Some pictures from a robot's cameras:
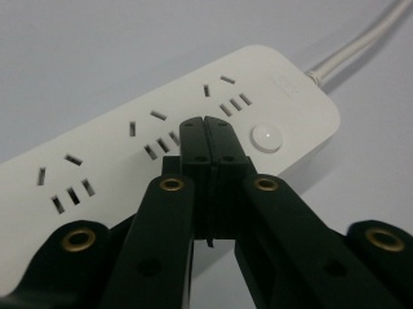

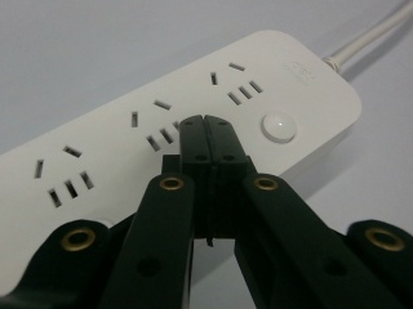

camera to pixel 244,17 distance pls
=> Approx. 20.9 cm
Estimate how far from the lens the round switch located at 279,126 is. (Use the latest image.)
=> Approx. 12.2 cm
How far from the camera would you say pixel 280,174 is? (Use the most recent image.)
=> Approx. 11.4 cm
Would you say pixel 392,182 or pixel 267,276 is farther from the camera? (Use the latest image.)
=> Pixel 392,182
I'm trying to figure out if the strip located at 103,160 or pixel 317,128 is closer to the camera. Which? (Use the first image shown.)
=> The strip located at 103,160
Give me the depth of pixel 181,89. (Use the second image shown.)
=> Approx. 12.8 cm
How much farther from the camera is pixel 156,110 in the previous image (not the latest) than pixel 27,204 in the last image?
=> 3.5 cm
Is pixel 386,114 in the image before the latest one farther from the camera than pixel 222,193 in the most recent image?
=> Yes
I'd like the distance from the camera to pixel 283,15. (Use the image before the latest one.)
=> Approx. 23.4 cm
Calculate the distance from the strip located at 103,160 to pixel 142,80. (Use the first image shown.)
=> Approx. 8.1 cm
